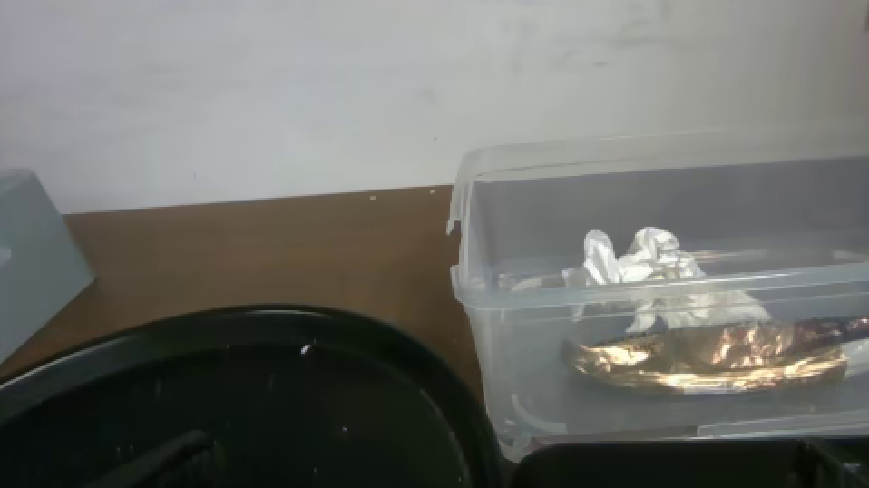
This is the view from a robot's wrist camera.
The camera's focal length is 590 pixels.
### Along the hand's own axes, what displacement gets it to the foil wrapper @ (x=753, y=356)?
13.7cm right / 11.6cm down / 19.7cm forward.

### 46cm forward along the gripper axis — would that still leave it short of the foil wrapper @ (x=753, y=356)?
No.

